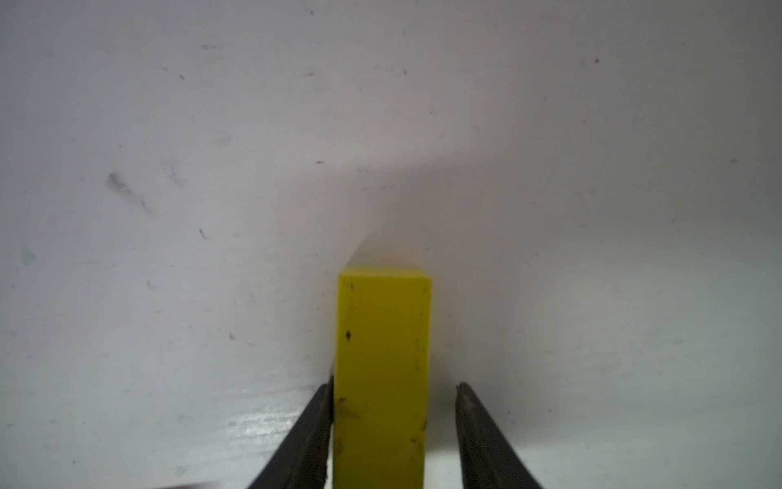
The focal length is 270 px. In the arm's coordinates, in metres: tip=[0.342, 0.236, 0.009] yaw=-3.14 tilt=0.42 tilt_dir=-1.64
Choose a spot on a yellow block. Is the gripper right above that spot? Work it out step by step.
Yellow block: at (381, 367)
Spot straight below the gripper: (390, 399)
Error right in the image ~ -0.003 m
Error up in the image ~ 0.022 m
Image right, in the arm's axes = (cos(yaw), sin(yaw)) = (cos(-3.14), sin(-3.14)) = (-1.000, -0.002)
Image up, in the arm's axes = (-sin(yaw), cos(yaw)) = (0.002, -1.000)
Move = error right * image right + error up * image up = -0.003 * (-1.000, -0.002) + 0.022 * (0.002, -1.000) = (0.003, -0.022) m
New position = tip + move = (0.342, 0.236) + (0.003, -0.022) = (0.345, 0.214) m
Distance to move = sqrt(0.003**2 + (-0.022)**2) = 0.022 m
Lined up (within 0.02 m)? 0.022 >= 0.02, so no
